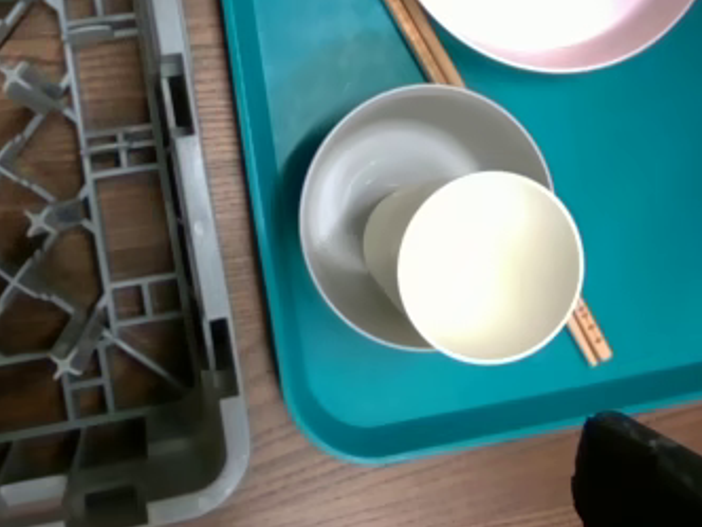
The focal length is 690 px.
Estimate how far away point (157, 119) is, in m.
0.324
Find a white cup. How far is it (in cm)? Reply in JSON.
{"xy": [472, 246], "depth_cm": 26.9}
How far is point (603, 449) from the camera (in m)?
0.089
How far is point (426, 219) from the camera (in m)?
0.264
